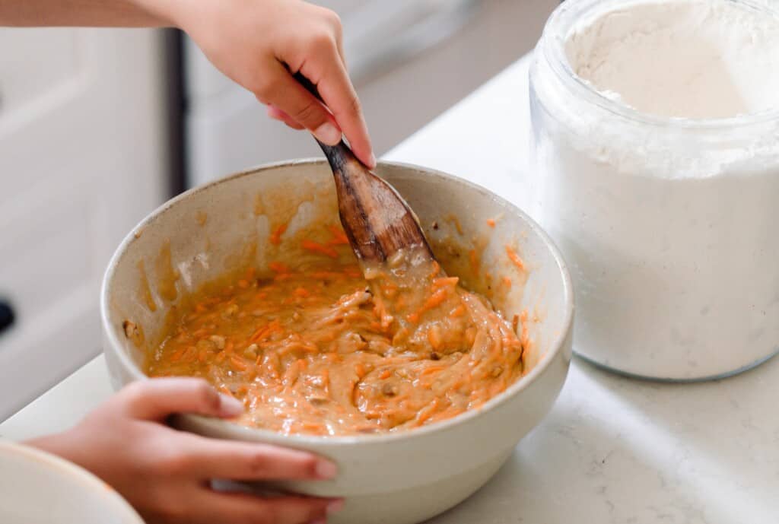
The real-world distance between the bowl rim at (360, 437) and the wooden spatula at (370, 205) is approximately 22.1 cm.
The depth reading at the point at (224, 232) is 92.0 cm.
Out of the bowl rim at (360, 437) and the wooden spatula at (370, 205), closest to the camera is the bowl rim.
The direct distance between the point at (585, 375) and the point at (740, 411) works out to 9.5 cm.
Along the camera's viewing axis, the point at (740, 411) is 86.4 cm out.
